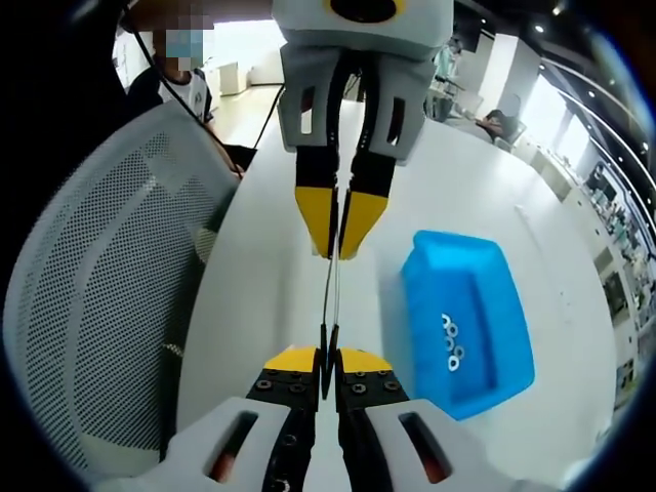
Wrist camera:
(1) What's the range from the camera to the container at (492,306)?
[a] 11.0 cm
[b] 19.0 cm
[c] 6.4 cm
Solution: b
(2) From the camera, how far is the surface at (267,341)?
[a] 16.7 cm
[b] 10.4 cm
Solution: a
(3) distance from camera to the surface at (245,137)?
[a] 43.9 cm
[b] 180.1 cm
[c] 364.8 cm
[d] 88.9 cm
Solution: b
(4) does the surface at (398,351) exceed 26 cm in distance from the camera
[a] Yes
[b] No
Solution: b
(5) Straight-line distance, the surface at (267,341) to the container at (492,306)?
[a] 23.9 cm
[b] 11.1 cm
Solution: a
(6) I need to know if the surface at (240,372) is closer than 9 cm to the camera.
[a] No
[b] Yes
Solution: a
